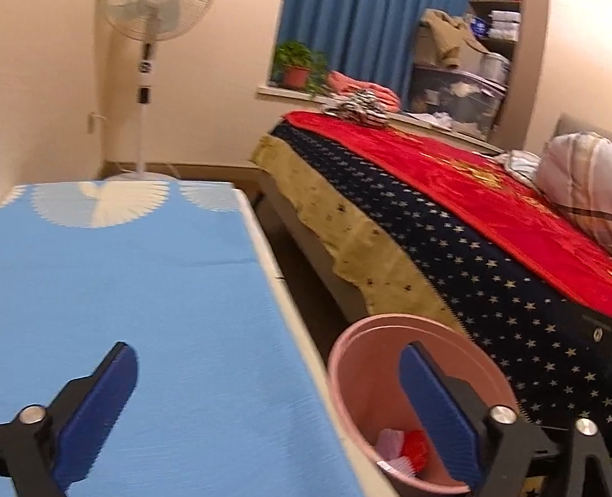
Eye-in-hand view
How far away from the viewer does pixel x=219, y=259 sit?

Estimated at 44.1 centimetres.

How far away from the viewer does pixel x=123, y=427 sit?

Estimated at 21.0 centimetres.

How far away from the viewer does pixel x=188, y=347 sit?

Estimated at 30.2 centimetres.

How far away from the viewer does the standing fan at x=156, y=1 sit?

Estimated at 88.7 centimetres.

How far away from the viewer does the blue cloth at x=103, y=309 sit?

Estimated at 31.5 centimetres.

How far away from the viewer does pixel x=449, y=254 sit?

Estimated at 47.1 centimetres.

